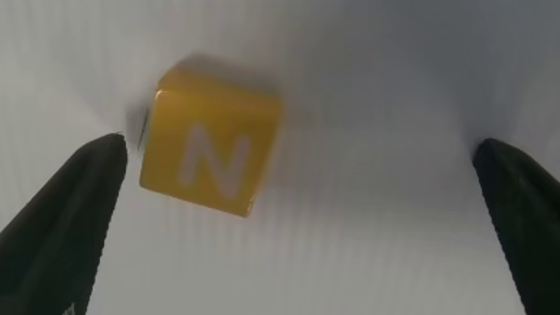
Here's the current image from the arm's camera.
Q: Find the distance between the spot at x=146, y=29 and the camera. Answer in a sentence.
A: From the viewpoint of this photo, the spot at x=146, y=29 is 4.6 inches away.
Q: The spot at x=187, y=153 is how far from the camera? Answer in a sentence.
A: From the lens, the spot at x=187, y=153 is about 4.4 inches away.
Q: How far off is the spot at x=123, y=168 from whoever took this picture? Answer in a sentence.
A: In this image, the depth of the spot at x=123, y=168 is roughly 4.8 inches.
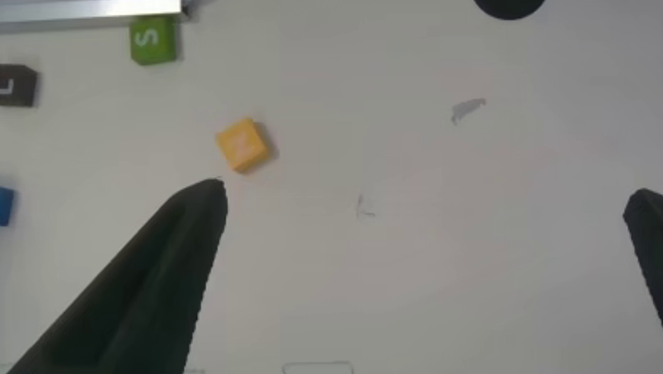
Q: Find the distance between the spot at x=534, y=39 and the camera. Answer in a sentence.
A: From the viewpoint of this photo, the spot at x=534, y=39 is 15.8 inches away.
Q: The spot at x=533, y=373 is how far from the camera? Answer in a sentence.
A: From the lens, the spot at x=533, y=373 is about 14.0 inches away.
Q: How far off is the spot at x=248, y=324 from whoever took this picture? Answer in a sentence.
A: In this image, the depth of the spot at x=248, y=324 is roughly 15.6 inches.
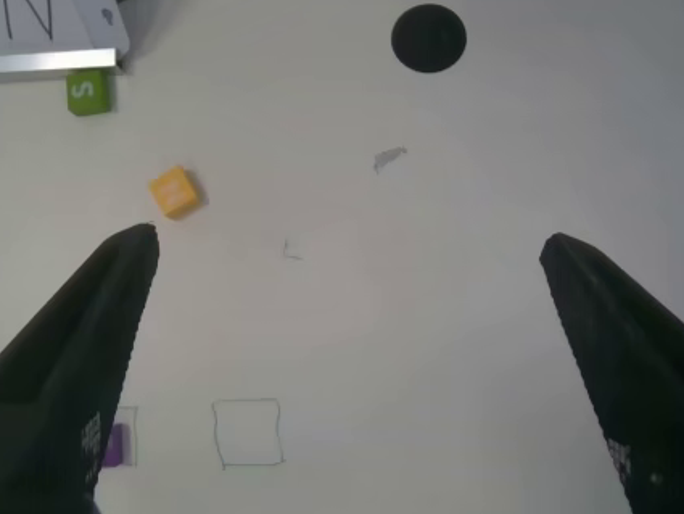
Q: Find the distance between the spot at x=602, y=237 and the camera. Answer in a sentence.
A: From the viewpoint of this photo, the spot at x=602, y=237 is 15.7 inches away.
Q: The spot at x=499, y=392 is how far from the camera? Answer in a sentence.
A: From the lens, the spot at x=499, y=392 is about 15.1 inches away.
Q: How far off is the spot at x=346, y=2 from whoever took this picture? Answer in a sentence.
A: In this image, the depth of the spot at x=346, y=2 is roughly 16.9 inches.
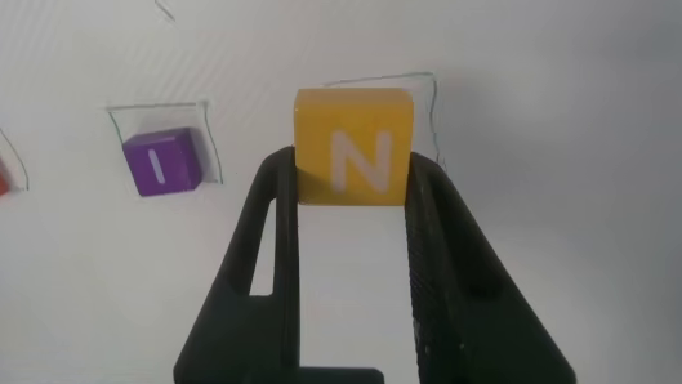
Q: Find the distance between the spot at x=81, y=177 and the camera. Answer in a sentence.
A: From the viewpoint of this photo, the spot at x=81, y=177 is 8.6 inches away.
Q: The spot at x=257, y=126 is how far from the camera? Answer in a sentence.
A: From the lens, the spot at x=257, y=126 is about 8.0 inches away.
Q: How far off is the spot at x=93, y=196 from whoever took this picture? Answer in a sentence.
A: In this image, the depth of the spot at x=93, y=196 is roughly 8.8 inches.
